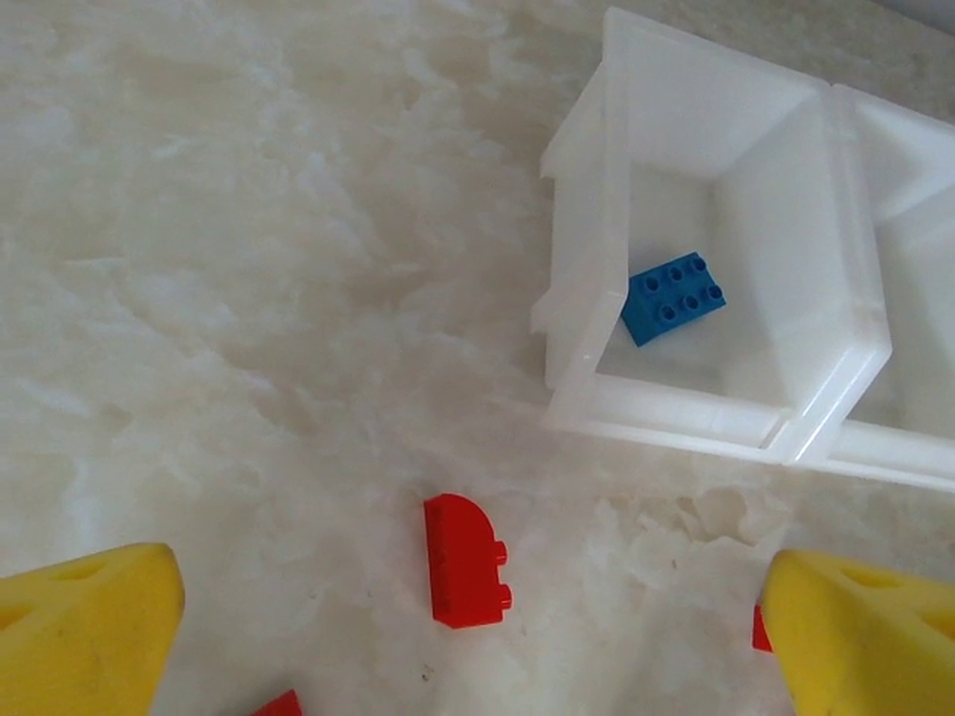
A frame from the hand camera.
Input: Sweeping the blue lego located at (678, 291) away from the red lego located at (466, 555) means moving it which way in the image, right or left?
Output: right
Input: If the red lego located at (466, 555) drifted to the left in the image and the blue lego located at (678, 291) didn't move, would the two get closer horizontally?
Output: no
